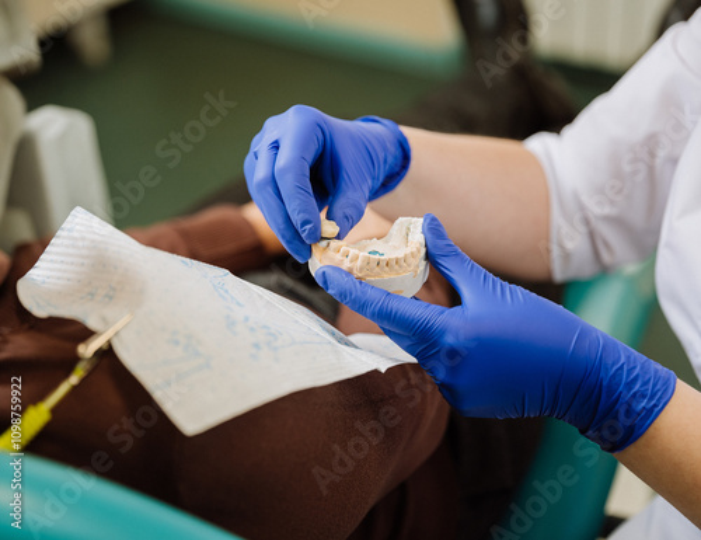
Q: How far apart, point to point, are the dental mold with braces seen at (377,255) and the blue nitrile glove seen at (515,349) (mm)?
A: 94
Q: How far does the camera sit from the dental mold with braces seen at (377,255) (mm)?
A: 642
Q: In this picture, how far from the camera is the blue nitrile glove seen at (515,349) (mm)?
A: 616
